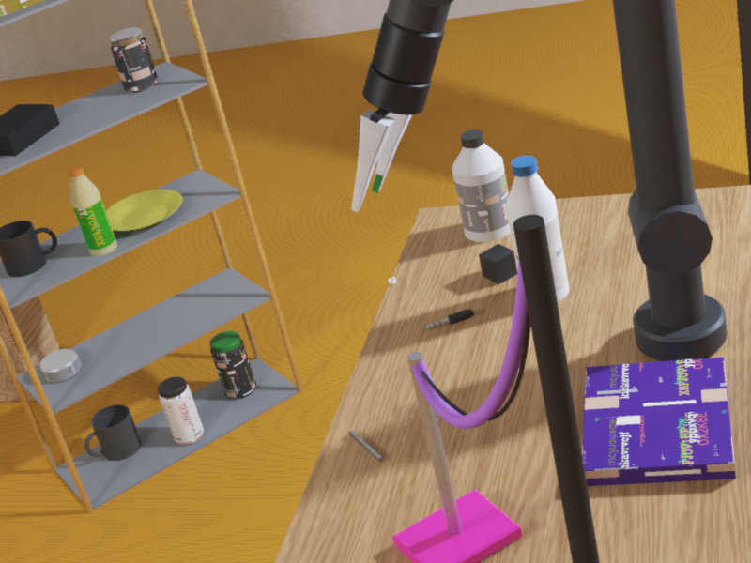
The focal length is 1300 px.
Looking at this photo, what's the depth of the bottle located at <481, 190>? Answer: I'd say 1.74 metres.
Does the point at <688, 50> or the block located at <498, 264> sit farther from the camera? Answer: That's the point at <688, 50>.
Depth reading at the plug located at <452, 318>? Answer: The camera is 1.61 metres from the plug located at <452, 318>.
distance from camera to the box located at <657, 423>? Answer: Roughly 1.34 metres.
What's the range from the camera to the point at <608, 230>? Answer: The point at <608, 230> sits about 1.74 metres away.
From the camera, how far is the point at <280, 198>? Answer: Roughly 3.99 metres from the viewpoint.
Give the 3D distance separating the box located at <657, 423> and the block located at <498, 264>. Answer: roughly 0.39 metres
